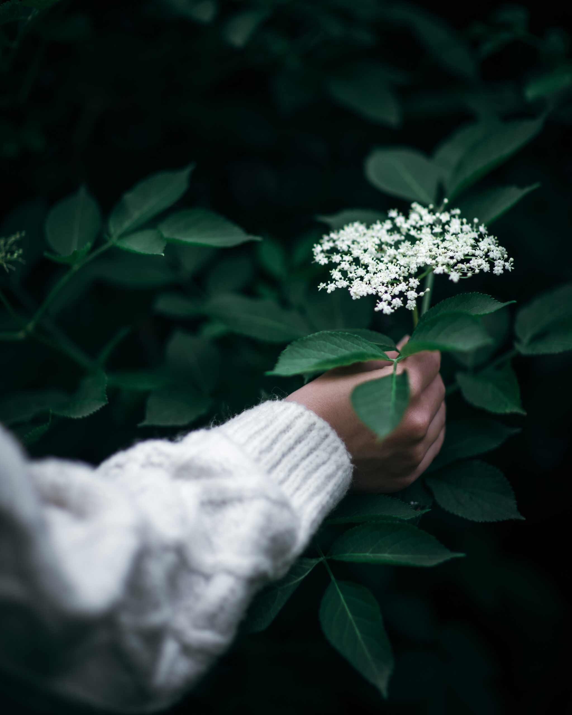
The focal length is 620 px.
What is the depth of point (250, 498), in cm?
36.2
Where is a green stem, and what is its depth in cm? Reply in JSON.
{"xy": [64, 284], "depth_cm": 49.6}
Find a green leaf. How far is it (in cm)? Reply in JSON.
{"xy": [390, 545], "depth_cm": 38.6}
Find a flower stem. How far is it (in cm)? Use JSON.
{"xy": [428, 295], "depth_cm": 48.6}
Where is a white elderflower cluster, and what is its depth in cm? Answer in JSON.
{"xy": [407, 254], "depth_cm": 42.6}
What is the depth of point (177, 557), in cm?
33.9
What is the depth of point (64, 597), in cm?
29.0
